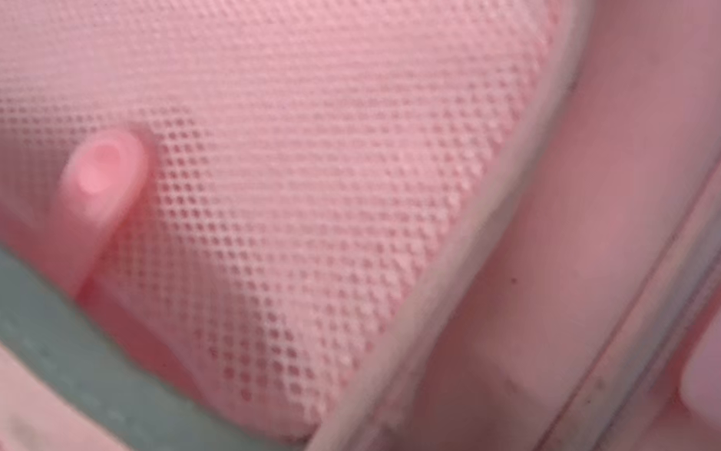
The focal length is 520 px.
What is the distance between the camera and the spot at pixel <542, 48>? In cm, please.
6.7cm.

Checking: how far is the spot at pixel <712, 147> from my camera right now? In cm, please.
7.2cm.

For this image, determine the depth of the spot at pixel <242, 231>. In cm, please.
7.4cm.

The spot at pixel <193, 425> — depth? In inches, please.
3.0in.

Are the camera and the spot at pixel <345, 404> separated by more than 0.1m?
No.

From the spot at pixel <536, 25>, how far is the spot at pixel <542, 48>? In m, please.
0.003m.

